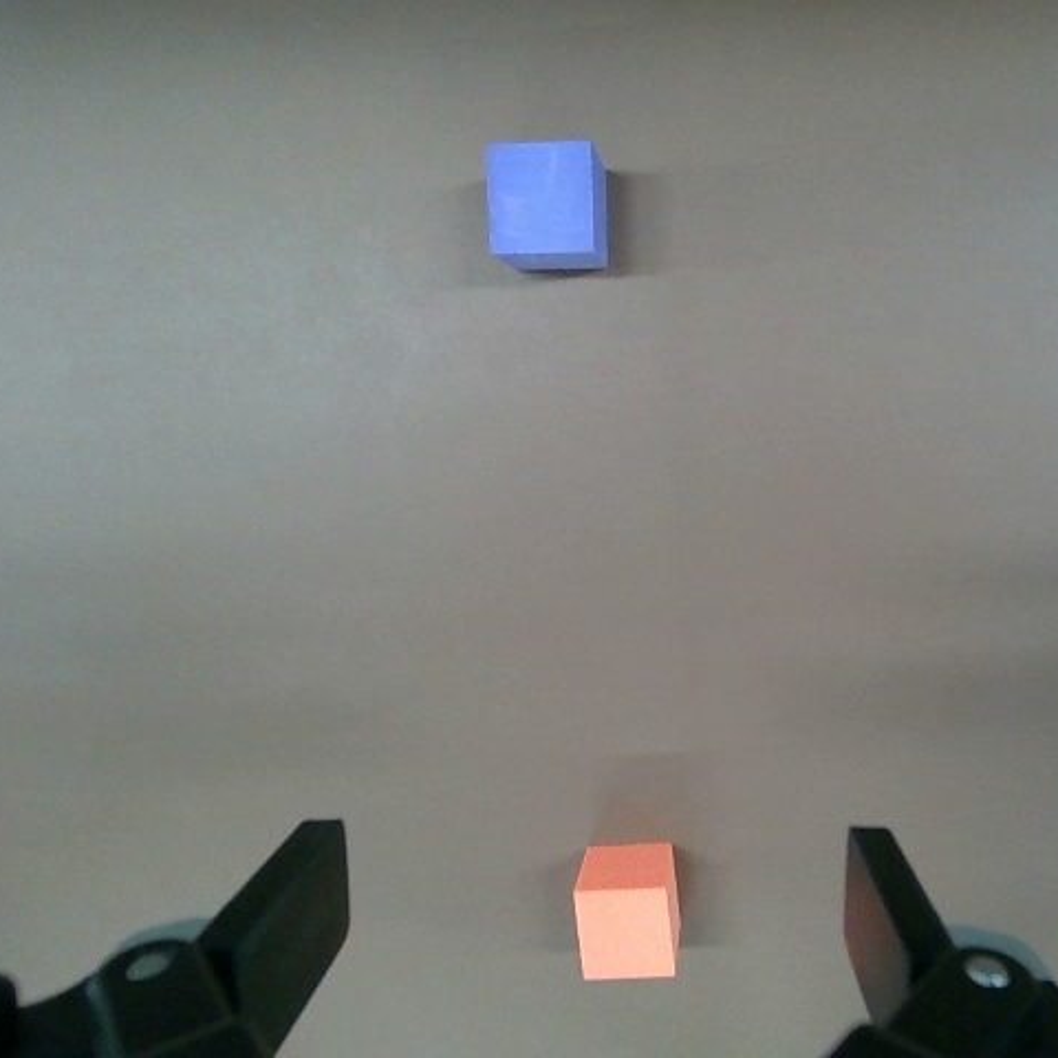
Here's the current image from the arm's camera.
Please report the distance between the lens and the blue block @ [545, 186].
Close to 18.6 in.
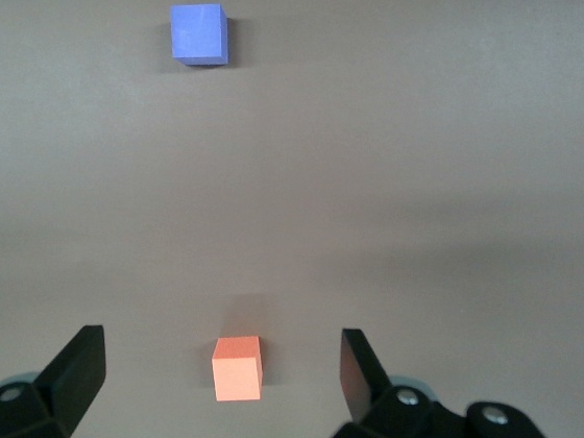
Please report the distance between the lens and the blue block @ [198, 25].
Close to 18.6 in.
